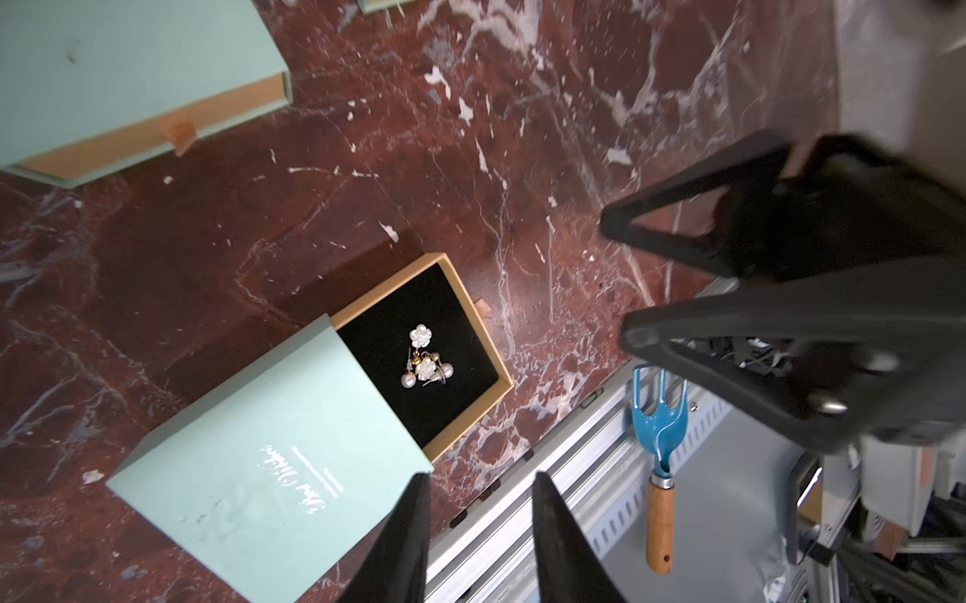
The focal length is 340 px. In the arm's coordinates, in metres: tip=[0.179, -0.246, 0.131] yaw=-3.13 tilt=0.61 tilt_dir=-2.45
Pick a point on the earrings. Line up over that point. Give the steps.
Earrings: at (425, 360)
Spot straight below the gripper: (392, 382)
Offset right in the picture ~ 0.018 m
Offset up in the picture ~ 0.011 m
Picture right, in the arm's axes = (cos(yaw), sin(yaw)) = (cos(-3.13), sin(-3.13)) = (-1.000, -0.012)
Picture up, in the arm's axes = (-sin(yaw), cos(yaw)) = (0.012, -1.000)
Move = offset right * picture right + offset up * picture up = 0.018 * (-1.000, -0.012) + 0.011 * (0.012, -1.000) = (-0.018, -0.011) m
Target = tip + move = (0.179, -0.246) + (-0.018, -0.011) = (0.161, -0.257) m
Length of the move = sqrt((-0.018)**2 + (-0.011)**2) = 0.021 m
Lined up to begin with (within 0.02 m)? 0.021 >= 0.02, so no
